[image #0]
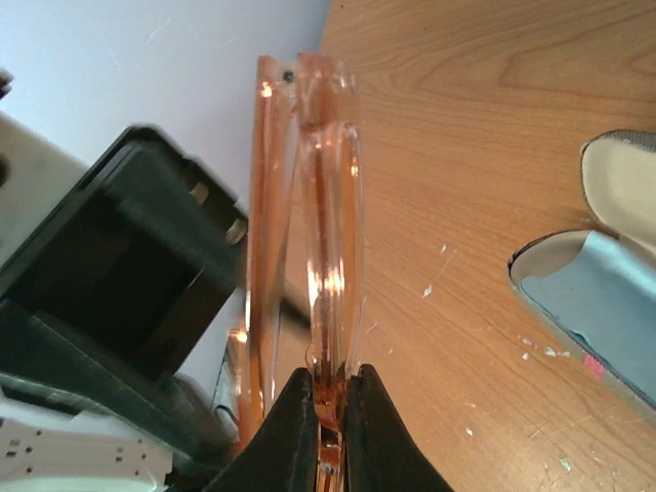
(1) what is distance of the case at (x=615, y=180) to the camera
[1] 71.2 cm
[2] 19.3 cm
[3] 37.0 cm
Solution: 2
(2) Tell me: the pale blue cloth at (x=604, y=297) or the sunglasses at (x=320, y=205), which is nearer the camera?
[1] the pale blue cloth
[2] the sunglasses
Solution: 2
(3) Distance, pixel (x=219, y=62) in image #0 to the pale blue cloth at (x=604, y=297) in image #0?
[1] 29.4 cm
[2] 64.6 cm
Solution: 2
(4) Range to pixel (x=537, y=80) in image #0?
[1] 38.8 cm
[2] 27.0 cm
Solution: 2
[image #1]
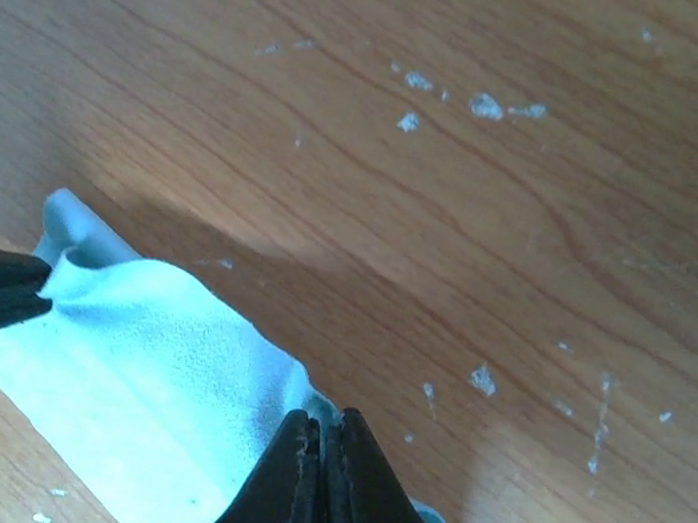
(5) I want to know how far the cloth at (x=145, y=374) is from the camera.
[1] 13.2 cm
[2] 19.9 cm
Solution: 1
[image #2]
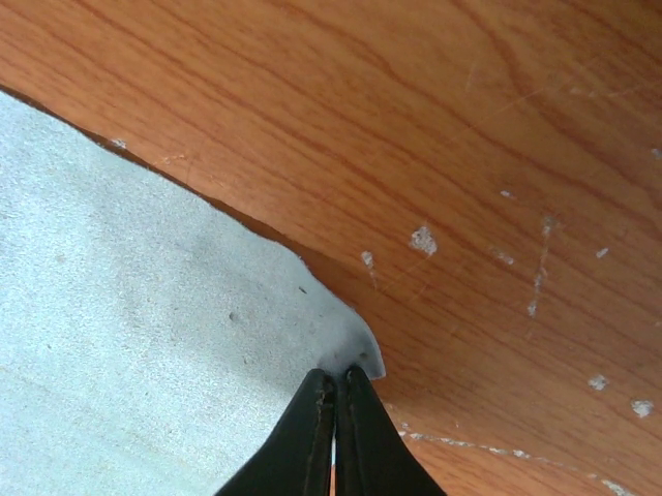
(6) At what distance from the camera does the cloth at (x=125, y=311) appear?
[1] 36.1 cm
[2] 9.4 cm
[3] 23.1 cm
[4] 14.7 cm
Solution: 2
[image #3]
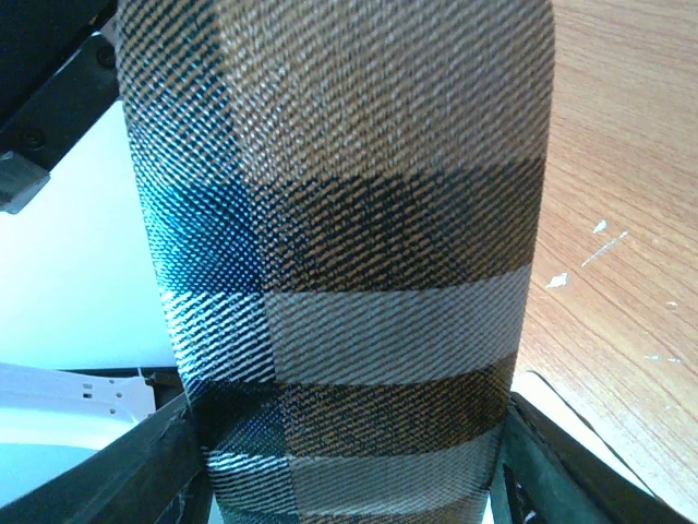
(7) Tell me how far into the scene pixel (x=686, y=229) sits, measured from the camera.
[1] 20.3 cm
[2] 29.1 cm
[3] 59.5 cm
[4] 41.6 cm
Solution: 1
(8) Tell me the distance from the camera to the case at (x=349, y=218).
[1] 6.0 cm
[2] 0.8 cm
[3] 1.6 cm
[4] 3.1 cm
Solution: 1
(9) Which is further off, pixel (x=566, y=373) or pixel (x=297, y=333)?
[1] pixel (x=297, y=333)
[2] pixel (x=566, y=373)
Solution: 2
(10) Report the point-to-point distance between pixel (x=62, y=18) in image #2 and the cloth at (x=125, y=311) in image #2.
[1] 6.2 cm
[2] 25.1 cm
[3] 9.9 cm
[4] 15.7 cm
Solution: 1
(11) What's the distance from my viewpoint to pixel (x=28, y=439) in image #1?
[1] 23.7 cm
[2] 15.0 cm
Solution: 2
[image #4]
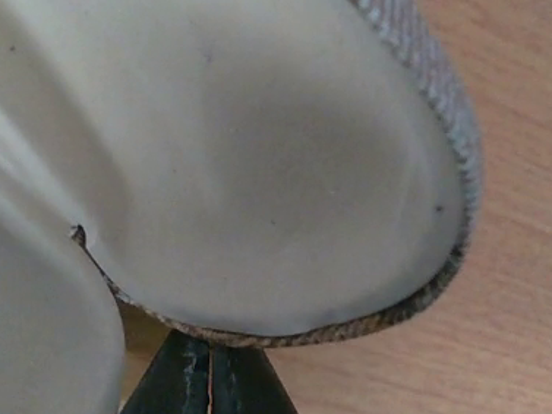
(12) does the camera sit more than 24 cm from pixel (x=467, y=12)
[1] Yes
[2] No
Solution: 2
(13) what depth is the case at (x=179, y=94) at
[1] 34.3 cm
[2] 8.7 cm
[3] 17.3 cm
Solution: 2
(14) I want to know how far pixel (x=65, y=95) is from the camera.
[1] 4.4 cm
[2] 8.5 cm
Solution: 2
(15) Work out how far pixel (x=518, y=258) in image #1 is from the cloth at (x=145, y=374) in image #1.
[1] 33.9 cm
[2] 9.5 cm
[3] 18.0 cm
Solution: 2
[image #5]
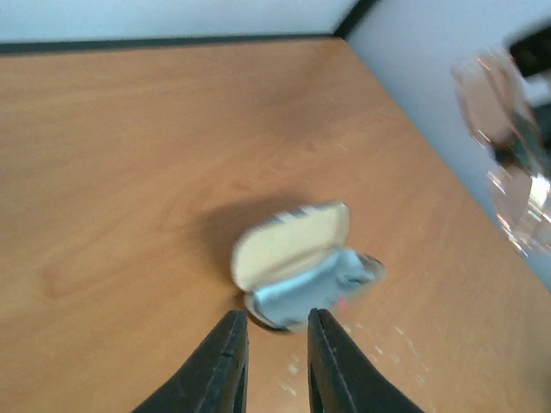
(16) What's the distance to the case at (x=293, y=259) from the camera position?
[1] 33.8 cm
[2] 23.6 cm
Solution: 1
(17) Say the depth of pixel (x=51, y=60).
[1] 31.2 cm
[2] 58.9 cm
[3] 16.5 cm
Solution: 1
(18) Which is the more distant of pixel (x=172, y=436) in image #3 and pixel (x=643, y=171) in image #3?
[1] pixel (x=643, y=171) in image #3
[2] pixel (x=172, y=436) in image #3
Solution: 1
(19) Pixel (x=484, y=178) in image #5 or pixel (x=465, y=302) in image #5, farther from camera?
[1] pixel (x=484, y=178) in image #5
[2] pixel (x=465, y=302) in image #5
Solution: 1
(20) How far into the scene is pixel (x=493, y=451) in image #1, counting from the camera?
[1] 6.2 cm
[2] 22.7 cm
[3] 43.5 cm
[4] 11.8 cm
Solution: 4
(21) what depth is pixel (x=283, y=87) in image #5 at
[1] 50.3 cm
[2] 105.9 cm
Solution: 1
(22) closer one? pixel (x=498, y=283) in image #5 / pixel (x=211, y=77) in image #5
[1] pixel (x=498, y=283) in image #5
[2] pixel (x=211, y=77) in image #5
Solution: 2
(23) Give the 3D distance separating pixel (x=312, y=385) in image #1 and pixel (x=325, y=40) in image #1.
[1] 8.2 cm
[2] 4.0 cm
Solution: 1
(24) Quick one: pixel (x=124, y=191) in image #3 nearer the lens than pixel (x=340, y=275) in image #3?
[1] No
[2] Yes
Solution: 1
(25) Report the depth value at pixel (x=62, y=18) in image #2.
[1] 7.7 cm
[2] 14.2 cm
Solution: 1
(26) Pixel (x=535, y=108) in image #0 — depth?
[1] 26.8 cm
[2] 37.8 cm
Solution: 1
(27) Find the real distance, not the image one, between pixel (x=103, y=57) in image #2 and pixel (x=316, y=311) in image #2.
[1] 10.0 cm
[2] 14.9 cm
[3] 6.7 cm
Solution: 3
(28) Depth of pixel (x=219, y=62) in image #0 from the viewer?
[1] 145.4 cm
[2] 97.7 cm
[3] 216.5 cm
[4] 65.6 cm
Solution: 4
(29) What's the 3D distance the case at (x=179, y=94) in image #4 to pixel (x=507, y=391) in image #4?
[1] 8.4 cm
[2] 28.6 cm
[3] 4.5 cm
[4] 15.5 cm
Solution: 1
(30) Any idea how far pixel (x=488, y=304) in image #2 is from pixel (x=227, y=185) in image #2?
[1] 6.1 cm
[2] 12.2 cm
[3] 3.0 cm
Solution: 1
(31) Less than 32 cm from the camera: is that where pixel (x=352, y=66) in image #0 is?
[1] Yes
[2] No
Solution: 2
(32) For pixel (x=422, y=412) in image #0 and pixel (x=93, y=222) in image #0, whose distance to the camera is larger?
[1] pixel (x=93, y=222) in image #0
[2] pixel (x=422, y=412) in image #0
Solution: 2
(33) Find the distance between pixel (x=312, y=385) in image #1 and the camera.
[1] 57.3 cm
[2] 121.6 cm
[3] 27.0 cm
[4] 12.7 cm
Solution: 4
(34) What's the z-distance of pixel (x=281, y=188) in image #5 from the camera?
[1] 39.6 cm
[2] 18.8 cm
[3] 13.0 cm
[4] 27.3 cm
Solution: 1
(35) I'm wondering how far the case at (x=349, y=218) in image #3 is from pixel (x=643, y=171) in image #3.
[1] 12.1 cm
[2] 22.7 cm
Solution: 2
